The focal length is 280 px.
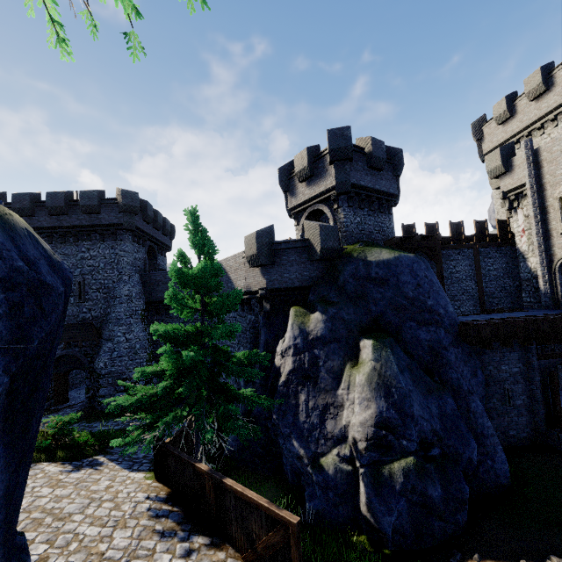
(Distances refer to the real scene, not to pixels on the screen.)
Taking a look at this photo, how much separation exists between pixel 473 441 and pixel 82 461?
14601mm

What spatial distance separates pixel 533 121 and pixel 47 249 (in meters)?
31.9

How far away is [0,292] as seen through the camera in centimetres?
164

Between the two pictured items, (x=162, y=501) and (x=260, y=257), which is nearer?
(x=162, y=501)

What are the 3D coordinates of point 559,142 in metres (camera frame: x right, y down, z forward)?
(16.87, -8.37, 17.00)

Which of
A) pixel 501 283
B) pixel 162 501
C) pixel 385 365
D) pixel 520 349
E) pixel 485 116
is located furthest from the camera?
pixel 485 116

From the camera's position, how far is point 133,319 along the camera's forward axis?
22672 millimetres

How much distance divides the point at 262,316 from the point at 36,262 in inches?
547

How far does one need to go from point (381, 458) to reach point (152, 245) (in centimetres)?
2686

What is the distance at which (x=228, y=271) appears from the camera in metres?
19.3

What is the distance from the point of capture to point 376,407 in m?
10.2

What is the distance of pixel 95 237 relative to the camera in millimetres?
23141

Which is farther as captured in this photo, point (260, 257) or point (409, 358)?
point (260, 257)

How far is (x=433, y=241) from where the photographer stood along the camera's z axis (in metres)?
17.3

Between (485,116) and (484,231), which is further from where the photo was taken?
(485,116)

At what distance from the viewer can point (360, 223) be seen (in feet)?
57.2

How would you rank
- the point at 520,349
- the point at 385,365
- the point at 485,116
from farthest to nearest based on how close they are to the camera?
the point at 485,116
the point at 520,349
the point at 385,365

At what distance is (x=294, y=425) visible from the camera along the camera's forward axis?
11383 millimetres

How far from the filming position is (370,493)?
9.22 m

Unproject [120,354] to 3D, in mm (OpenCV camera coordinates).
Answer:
(-12351, 5651, 21656)

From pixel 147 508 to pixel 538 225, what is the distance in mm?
25026

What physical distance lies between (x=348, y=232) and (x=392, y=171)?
6.18 m

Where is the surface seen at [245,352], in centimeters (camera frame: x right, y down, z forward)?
(-153, 308, 1211)
